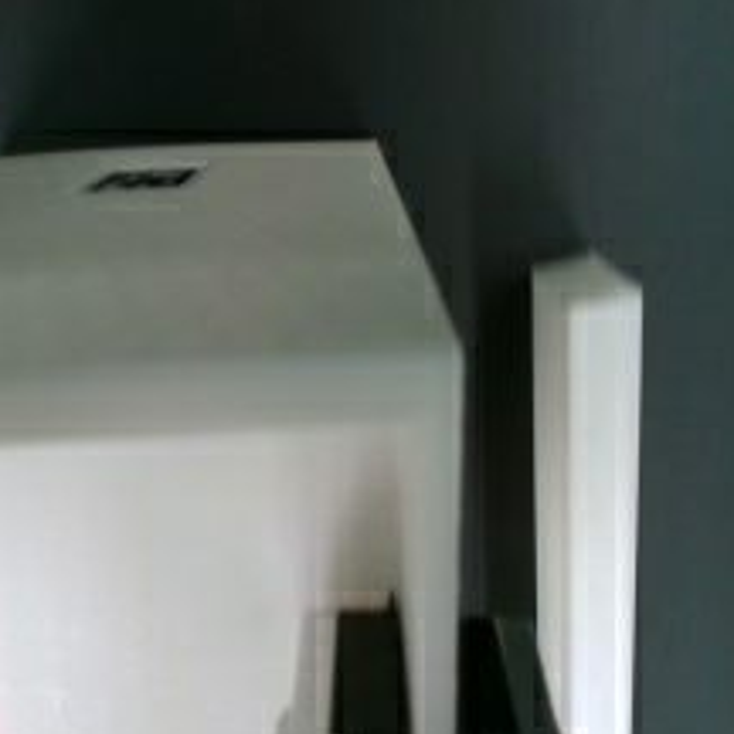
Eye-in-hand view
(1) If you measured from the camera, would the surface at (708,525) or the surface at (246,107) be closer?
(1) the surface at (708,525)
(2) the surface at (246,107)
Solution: 2
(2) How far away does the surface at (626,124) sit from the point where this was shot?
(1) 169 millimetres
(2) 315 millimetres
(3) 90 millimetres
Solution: 1
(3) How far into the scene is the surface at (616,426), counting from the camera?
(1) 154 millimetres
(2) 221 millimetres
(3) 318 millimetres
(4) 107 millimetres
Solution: 1
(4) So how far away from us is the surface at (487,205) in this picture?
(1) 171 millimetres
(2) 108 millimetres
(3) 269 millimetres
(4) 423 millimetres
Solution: 1
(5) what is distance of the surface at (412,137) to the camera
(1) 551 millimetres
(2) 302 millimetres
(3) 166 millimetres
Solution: 3
